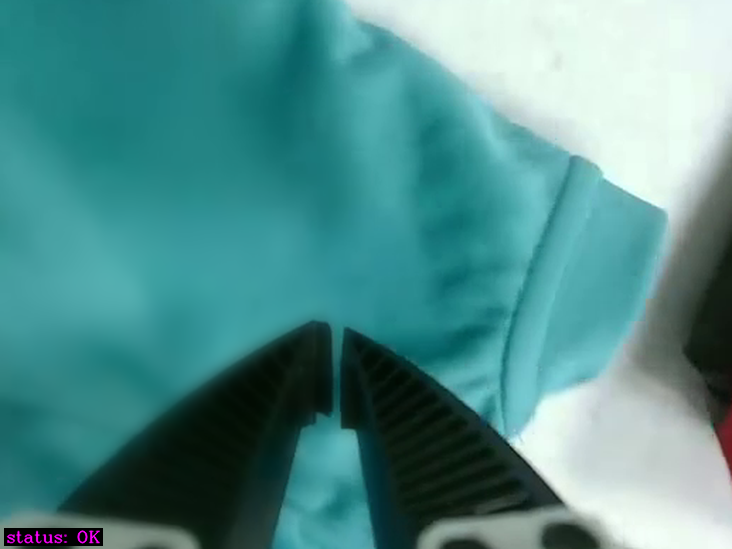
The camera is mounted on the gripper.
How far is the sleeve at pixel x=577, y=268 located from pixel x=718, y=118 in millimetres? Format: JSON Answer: {"result_mm": 56}
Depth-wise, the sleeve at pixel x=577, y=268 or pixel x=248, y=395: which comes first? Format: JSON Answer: {"result": "pixel x=248, y=395"}
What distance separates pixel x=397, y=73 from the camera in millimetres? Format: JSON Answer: {"result_mm": 162}
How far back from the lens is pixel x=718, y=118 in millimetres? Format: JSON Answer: {"result_mm": 174}
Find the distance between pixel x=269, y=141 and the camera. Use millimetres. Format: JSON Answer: {"result_mm": 166}
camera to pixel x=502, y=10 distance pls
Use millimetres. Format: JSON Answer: {"result_mm": 167}
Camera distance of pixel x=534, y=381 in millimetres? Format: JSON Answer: {"result_mm": 175}
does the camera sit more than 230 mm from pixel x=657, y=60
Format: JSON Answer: {"result": false}
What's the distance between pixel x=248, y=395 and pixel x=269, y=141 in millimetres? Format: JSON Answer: {"result_mm": 80}
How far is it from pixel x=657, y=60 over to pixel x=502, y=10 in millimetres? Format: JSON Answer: {"result_mm": 45}
